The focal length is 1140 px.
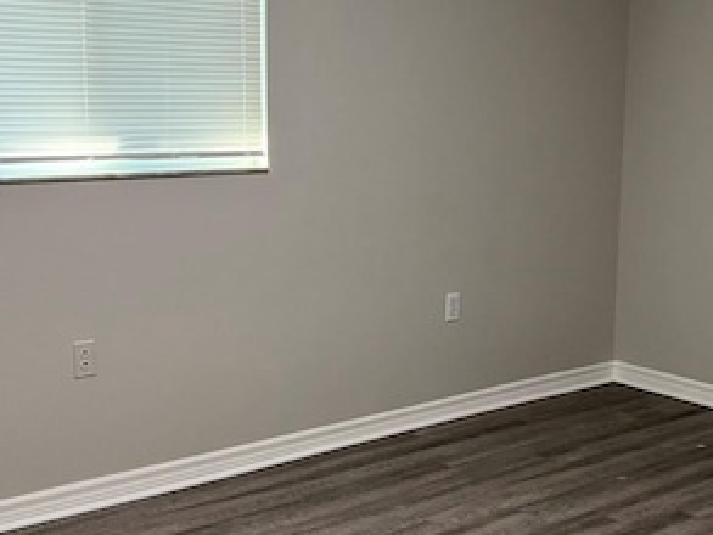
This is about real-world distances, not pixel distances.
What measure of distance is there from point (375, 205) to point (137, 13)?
1131 mm

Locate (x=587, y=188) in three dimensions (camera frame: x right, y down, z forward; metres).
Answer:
(1.03, -0.35, 4.97)

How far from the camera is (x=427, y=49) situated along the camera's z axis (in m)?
4.33

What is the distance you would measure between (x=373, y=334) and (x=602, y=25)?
1.73 m

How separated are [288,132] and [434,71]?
0.70 meters

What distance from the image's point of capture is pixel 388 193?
170 inches

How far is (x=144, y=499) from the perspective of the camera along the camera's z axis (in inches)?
150

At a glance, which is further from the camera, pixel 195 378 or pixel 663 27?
pixel 663 27

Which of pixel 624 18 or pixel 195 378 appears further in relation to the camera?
pixel 624 18

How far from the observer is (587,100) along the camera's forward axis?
4897 mm

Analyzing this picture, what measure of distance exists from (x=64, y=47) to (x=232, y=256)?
88cm

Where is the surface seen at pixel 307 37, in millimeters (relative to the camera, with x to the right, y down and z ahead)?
(-165, -803, 4009)

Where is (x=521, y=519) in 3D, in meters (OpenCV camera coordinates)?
(0.53, 0.80, 3.59)

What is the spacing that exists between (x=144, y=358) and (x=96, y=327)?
0.21 m

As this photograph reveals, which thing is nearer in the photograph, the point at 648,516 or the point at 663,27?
the point at 648,516

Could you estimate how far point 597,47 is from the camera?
4.89 m

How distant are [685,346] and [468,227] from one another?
3.85ft

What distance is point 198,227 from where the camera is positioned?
3.86 m

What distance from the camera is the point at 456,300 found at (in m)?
4.60

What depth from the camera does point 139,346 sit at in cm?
378

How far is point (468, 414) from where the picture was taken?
4.69m
